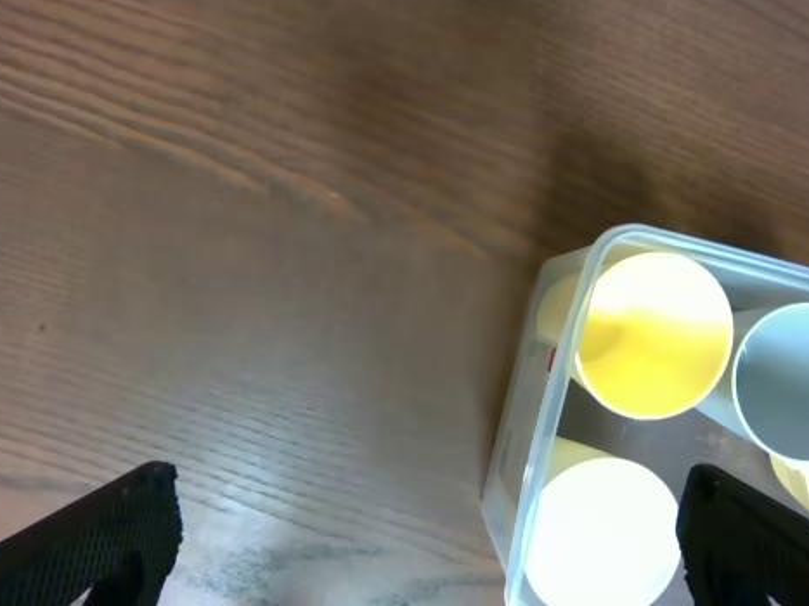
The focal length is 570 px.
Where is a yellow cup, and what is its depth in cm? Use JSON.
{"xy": [653, 347], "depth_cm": 30.3}
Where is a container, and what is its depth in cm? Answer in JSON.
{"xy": [685, 440], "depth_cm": 35.2}
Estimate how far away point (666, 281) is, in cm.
25.9
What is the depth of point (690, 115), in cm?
34.8
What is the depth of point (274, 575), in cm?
32.2
